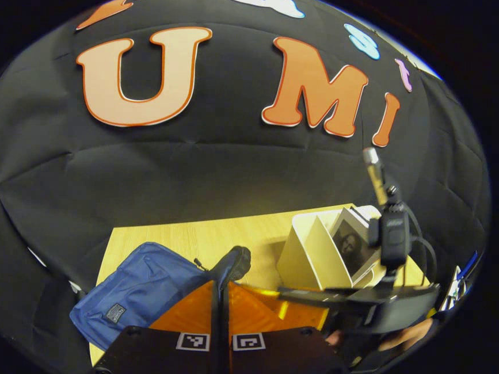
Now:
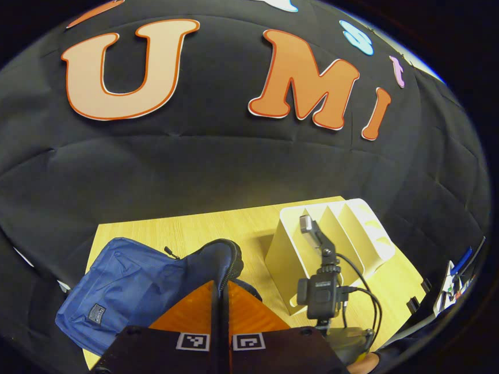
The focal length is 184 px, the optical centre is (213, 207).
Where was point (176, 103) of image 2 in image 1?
[192, 111]
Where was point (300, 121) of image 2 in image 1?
[312, 128]
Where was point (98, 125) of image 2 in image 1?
[116, 131]
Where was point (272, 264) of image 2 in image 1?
[283, 270]
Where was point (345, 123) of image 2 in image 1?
[355, 130]
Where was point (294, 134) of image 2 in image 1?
[307, 142]
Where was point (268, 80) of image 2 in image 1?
[280, 88]
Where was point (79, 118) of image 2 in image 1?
[97, 123]
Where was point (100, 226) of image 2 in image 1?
[115, 229]
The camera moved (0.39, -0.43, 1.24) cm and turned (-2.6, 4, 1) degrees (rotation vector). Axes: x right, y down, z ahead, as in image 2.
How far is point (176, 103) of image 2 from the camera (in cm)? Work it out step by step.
Same point in image 1: (192, 111)
Lens distortion: too large to triangulate
Depth by eye ≈ 34.5 cm
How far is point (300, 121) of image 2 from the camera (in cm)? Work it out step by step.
Same point in image 1: (312, 128)
Lens distortion: too large to triangulate
Depth by eye ≈ 42.6 cm
